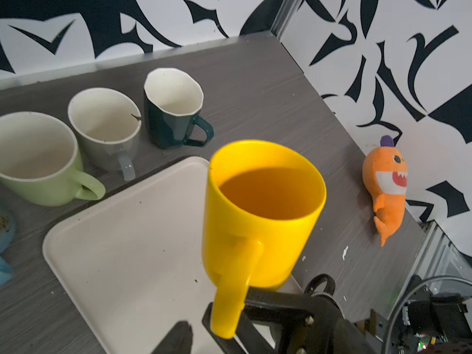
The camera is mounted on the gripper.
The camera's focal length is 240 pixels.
Suppose both were swapped for identical balls at the same spots. Which ball would appear tinier, the handle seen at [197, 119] or the yellow mug seen at [272, 232]? the handle
Which is nearer to bumping into the bottom border of the picture: the yellow mug seen at [272, 232] or the handle? the yellow mug
From the camera's view, a person staring at the handle hears 'look at the yellow mug seen at [272, 232]'. Which way do they turn, right or left? right
Which direction, left or right, would the handle need to go to end up on the other side of the yellow mug seen at [272, 232] as seen by the camera? right
Compared with the handle, does the yellow mug seen at [272, 232] need the focus ring turned more toward infinity? no
